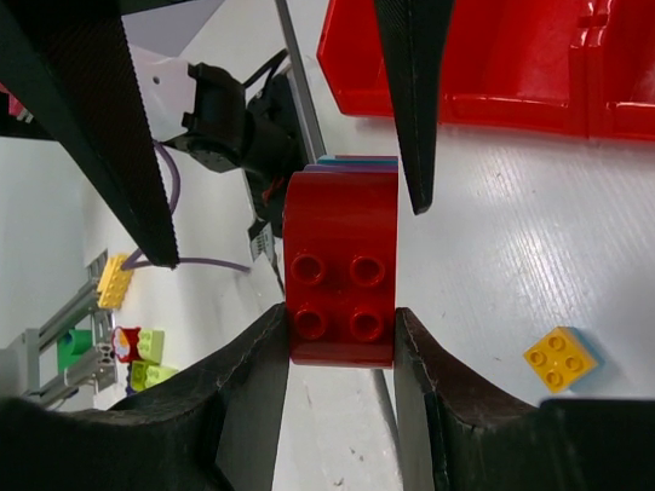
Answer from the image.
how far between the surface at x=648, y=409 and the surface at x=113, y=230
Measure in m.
0.945
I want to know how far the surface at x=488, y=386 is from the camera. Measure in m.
0.082
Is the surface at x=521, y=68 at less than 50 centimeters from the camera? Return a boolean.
true
